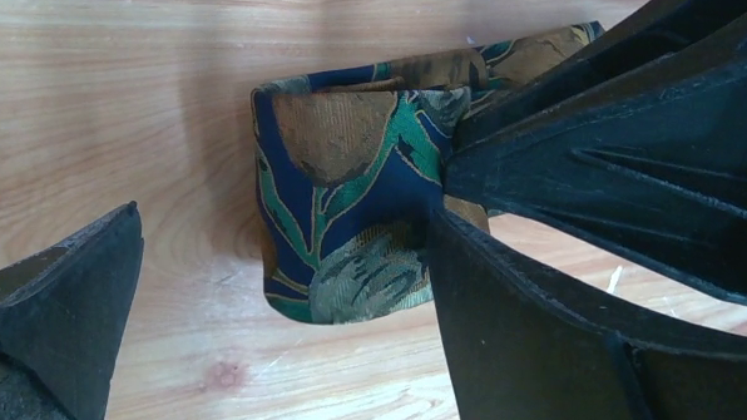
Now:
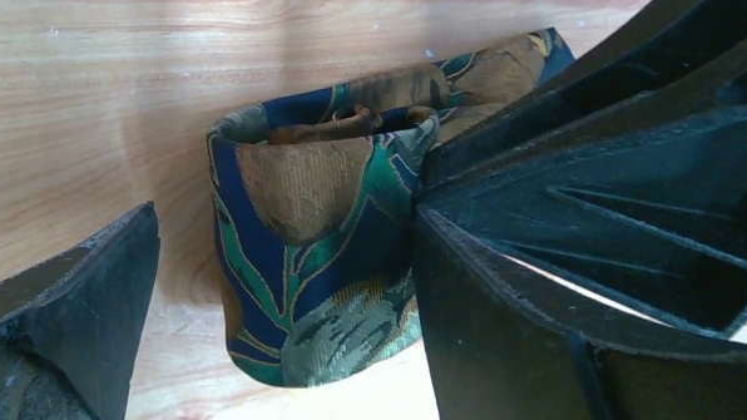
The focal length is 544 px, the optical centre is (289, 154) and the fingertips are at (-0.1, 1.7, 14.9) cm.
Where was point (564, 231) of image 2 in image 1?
[590, 195]
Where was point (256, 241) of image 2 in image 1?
[289, 184]
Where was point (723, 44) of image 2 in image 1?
out of view
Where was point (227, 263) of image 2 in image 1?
[264, 207]
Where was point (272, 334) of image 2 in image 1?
[301, 271]
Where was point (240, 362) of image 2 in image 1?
[274, 302]
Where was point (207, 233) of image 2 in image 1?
[252, 193]
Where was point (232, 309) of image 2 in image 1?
[268, 250]
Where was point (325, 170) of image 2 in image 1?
[350, 117]
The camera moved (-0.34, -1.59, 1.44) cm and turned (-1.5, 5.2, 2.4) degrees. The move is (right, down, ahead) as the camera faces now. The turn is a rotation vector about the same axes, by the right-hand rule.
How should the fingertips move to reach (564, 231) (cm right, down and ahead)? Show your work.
In image 1: (590, 195)
Lens distortion: small
Corrected for the turn = (590, 195) rotated by (1.5, -5.2, -2.4) degrees = (529, 168)
Disparity in y = 168 - 231 = -63 px
Pixels from centre = 168 - 154 = 14 px
Depth = (focal length · move down - pixels from centre · move ahead) / disparity = (544 · (-1.59) - 14 · 1.44) / (-63) = (-864.96 - 20.16) / (-63) = -885.12 / (-63) = 14.0 cm
Right of the camera = (x - centre x) · depth / focal length = (564 - 289) · 14.0 / 544 = 7.1 cm
Down from the camera = (y - centre y) · depth / focal length = (231 - 154) · 14.0 / 544 = 2.0 cm
From the fingertips = (right, down, depth) - fingertips = (7.1, 2.0, 14.0) - (-0.1, 1.7, 14.9) = (7.2, 0.3, -0.9) cm
Between the fingers? no
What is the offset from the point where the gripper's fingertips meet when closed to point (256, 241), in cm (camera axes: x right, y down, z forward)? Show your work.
In image 1: (289, 184)
Lens distortion: small
Corrected for the turn = (289, 184) rotated by (1.5, -5.2, -2.4) degrees = (240, 171)
Disparity in y = 171 - 241 = -70 px
Pixels from centre = 171 - 154 = 17 px
Depth = (focal length · move down - pixels from centre · move ahead) / disparity = (544 · (-1.59) - 17 · 1.44) / (-70) = (-864.96 - 24.48) / (-70) = -889.44 / (-70) = 12.7 cm
Right of the camera = (x - centre x) · depth / focal length = (256 - 289) · 12.7 / 544 = -0.8 cm
Down from the camera = (y - centre y) · depth / focal length = (241 - 154) · 12.7 / 544 = 2.0 cm
From the fingertips = (right, down, depth) - fingertips = (-0.8, 2.0, 12.7) - (-0.1, 1.7, 14.9) = (-0.7, 0.3, -2.2) cm
Between the fingers? maybe
